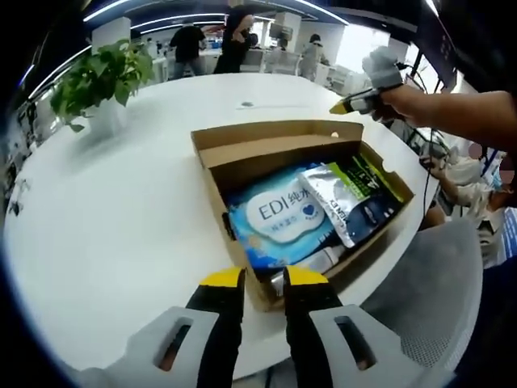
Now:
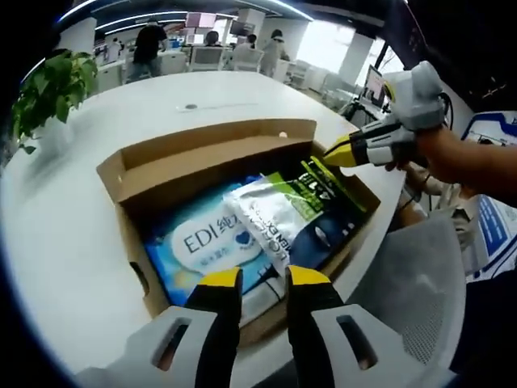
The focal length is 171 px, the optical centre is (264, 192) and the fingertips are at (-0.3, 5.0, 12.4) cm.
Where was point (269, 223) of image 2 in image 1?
[331, 198]
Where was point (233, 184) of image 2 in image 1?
[300, 168]
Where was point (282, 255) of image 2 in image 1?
[340, 223]
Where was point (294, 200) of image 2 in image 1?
[348, 185]
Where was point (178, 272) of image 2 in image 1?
[250, 235]
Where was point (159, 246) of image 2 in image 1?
[232, 213]
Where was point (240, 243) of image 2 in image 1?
[306, 214]
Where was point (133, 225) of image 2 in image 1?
[215, 191]
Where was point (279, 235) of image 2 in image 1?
[338, 208]
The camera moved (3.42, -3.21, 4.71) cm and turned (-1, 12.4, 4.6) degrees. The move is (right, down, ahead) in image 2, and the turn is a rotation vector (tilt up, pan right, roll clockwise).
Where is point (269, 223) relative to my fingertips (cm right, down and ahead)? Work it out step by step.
Match in image 1: (331, 198)
Lens distortion: small
With the camera's turn undone = (331, 198) rotated by (1, -12.4, -4.6) degrees = (291, 191)
Shift in y = 191 - 223 = -32 px
Pixels from centre = 191 - 192 = -1 px
Depth = (focal length * move down - pixels from centre * move ahead) / shift = (171 * (-3.21) - (-1) * 4.71) / (-32) = (-548.91 - (-4.71)) / (-32) = -544.2 / (-32) = 17.0 cm
Right of the camera = (x - centre x) * depth / focal length = (269 - 264) * 17.0 / 171 = 0.5 cm
Down from the camera = (y - centre y) * depth / focal length = (223 - 192) * 17.0 / 171 = 3.1 cm
From the fingertips = (right, down, depth) - fingertips = (0.5, 3.1, 17.0) - (-0.3, 5.0, 12.4) = (0.8, -1.9, 4.6) cm
Between the fingers? no
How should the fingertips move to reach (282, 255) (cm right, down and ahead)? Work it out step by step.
Match in image 1: (340, 223)
Lens distortion: small
With the camera's turn undone = (340, 223) rotated by (1, -12.4, -4.6) degrees = (301, 214)
Shift in y = 214 - 255 = -41 px
Pixels from centre = 214 - 192 = 22 px
Depth = (focal length * move down - pixels from centre * move ahead) / shift = (171 * (-3.21) - 22 * 4.71) / (-41) = (-548.91 - 103.62) / (-41) = -652.53 / (-41) = 15.9 cm
Right of the camera ~ 1.7 cm
Down from the camera ~ 6.1 cm
From the fingertips = (right, down, depth) - fingertips = (1.7, 6.1, 15.9) - (-0.3, 5.0, 12.4) = (2.0, 1.1, 3.5) cm
Between the fingers? no
